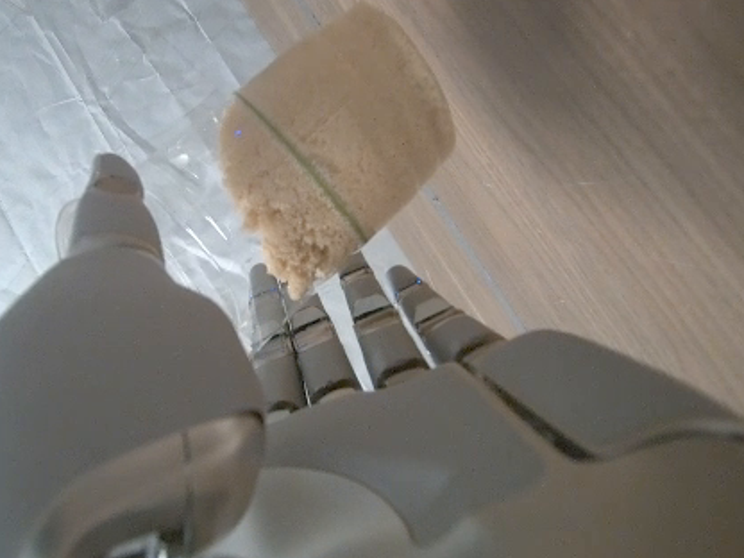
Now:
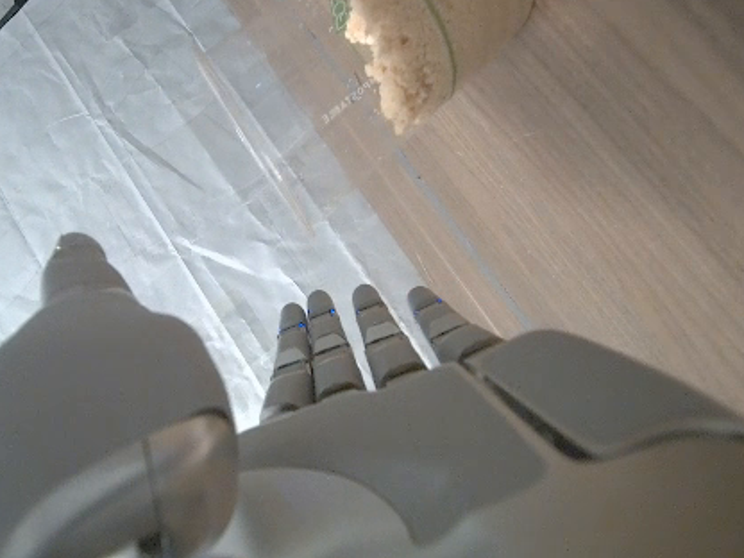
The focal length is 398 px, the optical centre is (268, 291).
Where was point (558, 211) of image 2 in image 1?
[610, 273]
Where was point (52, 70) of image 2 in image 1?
[44, 50]
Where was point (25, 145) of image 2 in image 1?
[14, 130]
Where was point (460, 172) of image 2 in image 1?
[487, 204]
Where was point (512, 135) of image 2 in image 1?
[561, 179]
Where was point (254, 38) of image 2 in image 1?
[261, 25]
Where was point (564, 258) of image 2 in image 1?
[608, 320]
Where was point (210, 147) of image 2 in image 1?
[209, 142]
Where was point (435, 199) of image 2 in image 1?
[453, 224]
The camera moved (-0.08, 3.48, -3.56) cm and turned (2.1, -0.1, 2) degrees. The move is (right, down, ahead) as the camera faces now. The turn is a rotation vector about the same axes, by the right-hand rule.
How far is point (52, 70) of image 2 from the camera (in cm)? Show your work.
Match in image 1: (44, 50)
Lens distortion: small, but non-square pixels can throw off triangulation
Depth by eye ≈ 80.7 cm
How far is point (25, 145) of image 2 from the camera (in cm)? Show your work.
Match in image 1: (14, 130)
Lens distortion: small, but non-square pixels can throw off triangulation
Depth by eye ≈ 81.0 cm
